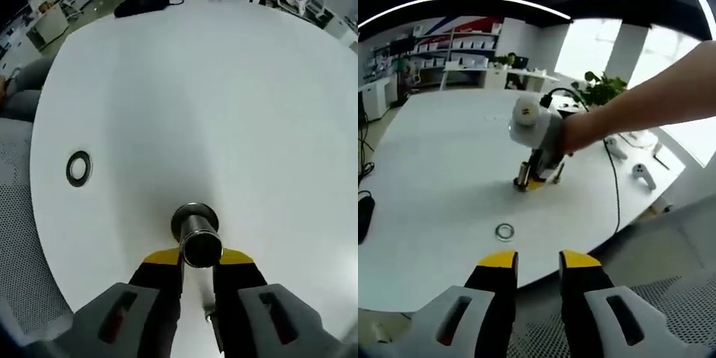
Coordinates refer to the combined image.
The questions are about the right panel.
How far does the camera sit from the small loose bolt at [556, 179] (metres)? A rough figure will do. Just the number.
0.41

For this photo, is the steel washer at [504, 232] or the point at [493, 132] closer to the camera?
steel washer at [504, 232]

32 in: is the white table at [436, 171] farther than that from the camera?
No

